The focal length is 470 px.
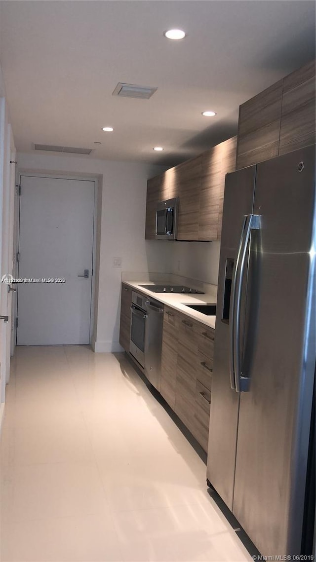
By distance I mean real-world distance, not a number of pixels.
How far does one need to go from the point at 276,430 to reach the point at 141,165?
431 cm

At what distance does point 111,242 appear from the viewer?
5.61 meters

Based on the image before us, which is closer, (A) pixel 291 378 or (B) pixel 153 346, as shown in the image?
(A) pixel 291 378

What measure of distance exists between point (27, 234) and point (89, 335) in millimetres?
1459

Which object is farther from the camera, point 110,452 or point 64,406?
point 64,406

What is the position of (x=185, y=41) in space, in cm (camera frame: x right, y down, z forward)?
(13, -110, 218)

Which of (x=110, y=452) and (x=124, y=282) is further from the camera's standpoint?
(x=124, y=282)

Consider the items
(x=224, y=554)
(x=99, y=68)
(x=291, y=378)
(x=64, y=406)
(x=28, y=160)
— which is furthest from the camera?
(x=28, y=160)

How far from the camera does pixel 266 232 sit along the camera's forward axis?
6.56ft

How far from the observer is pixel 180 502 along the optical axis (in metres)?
2.48

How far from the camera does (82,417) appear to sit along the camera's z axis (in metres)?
3.61

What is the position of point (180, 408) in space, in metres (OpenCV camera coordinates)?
(0.16, 0.91, 3.37)

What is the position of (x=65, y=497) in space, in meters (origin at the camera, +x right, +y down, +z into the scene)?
(-0.48, 1.13, 2.47)

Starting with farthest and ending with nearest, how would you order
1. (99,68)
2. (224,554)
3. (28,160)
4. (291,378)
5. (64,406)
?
(28,160) → (64,406) → (99,68) → (224,554) → (291,378)

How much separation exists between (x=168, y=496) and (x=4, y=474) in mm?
936

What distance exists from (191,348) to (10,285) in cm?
152

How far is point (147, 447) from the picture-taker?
3.14 meters

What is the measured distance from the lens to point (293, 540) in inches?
69.3

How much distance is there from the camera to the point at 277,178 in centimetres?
194

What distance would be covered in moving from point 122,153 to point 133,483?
11.3 feet

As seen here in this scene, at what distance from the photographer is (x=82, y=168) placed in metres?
5.47

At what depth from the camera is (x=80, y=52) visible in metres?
2.39

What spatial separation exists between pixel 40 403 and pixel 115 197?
266 centimetres
